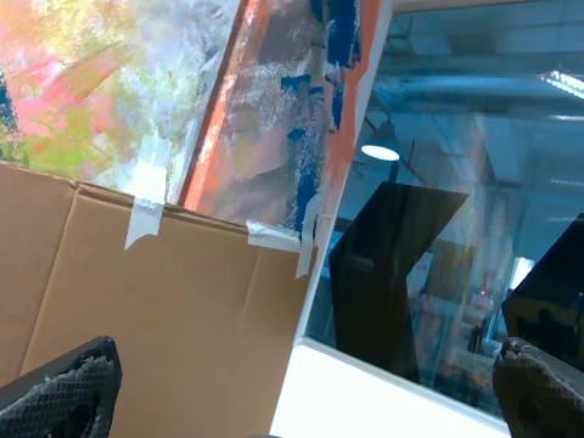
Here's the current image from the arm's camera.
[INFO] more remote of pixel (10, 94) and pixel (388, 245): pixel (388, 245)
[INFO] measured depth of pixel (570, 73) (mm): 759
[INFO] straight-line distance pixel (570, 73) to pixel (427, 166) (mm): 322
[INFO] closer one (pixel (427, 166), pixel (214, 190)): pixel (214, 190)
